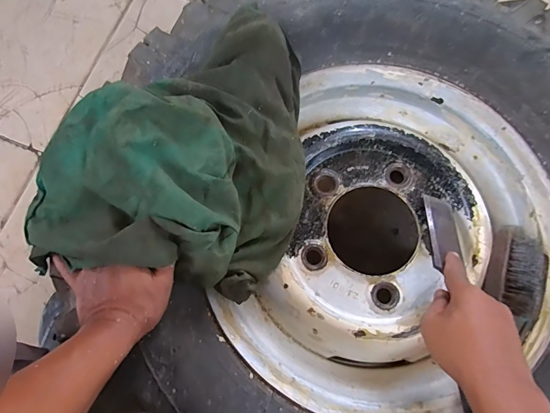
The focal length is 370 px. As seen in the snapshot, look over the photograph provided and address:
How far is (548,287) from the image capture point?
0.47 m

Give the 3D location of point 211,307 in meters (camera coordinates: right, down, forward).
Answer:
(-0.074, 0.116, 0.423)

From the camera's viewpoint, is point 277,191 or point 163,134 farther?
point 277,191

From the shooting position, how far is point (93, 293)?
0.36 meters

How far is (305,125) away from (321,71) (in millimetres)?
74

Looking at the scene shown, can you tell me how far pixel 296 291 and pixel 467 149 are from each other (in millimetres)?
319

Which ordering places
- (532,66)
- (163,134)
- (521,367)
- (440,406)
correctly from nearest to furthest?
(521,367) → (163,134) → (440,406) → (532,66)

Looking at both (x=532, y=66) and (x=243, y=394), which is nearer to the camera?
(x=243, y=394)

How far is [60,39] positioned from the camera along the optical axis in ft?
2.23

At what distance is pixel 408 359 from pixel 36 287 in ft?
1.88

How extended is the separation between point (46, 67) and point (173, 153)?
495 millimetres

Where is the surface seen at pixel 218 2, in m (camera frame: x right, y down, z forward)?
(-0.079, -0.281, 0.506)

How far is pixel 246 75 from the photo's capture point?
46.2 cm

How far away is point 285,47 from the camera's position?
45.9 cm

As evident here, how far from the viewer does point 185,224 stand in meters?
0.37

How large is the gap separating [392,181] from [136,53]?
0.38 meters

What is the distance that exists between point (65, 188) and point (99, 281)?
10.2cm

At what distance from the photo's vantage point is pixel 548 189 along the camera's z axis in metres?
0.49

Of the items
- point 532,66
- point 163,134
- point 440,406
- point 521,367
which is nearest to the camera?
point 521,367

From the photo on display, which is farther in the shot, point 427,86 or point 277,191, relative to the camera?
point 427,86

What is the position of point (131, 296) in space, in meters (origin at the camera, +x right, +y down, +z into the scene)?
(-0.142, 0.089, 0.354)

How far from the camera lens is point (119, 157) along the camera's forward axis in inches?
13.96

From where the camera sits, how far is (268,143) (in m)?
0.45
